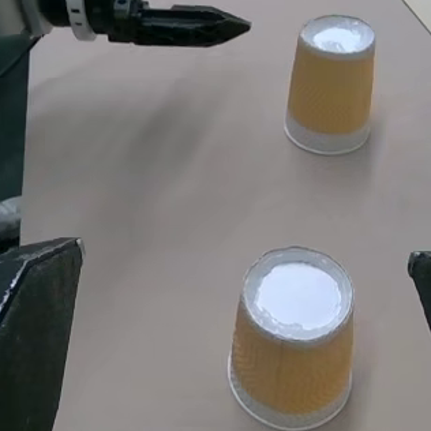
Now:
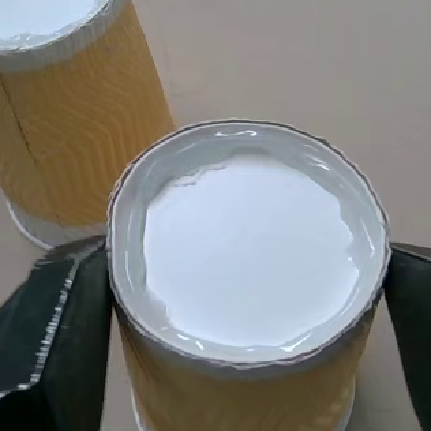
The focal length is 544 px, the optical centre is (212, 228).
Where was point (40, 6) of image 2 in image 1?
[315, 324]
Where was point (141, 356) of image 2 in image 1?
on the gripper
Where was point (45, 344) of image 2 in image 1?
on the gripper
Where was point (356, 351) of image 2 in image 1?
on the gripper
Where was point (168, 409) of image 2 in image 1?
on the gripper
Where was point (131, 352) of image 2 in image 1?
on the gripper
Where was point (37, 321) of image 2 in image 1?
on the gripper
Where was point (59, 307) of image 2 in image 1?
on the gripper
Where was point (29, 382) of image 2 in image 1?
on the gripper
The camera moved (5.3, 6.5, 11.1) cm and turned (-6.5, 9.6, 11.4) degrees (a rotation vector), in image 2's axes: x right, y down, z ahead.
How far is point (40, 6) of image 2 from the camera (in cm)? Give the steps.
In image 1: (315, 324)
Lens distortion: small
Without the rotation = (315, 324) rotated by (6.5, -9.6, -11.4) degrees = (233, 248)
Disparity in y = 248 - 6 = 242 px
Pixels from centre = 248 - 228 = 20 px
Depth = (focal length * move down - pixels from centre * move ahead) / disparity = (544 * 6.5 - 20 * 11.1) / 242 = (3536 - 222) / 242 = 3314 / 242 = 13.7 cm
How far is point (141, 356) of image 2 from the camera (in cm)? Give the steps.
In image 1: it moves with the camera, so can't triangulate
Depth ≈ 9.7 cm
